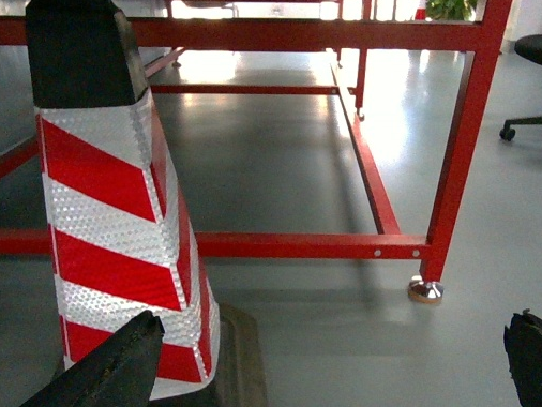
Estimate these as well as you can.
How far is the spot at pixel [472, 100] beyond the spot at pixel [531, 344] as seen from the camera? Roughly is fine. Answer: 24 inches
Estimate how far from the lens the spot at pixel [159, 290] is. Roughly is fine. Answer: 22 inches
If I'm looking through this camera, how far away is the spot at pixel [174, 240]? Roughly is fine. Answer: 22 inches
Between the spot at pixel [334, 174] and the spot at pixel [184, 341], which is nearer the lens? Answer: The spot at pixel [184, 341]
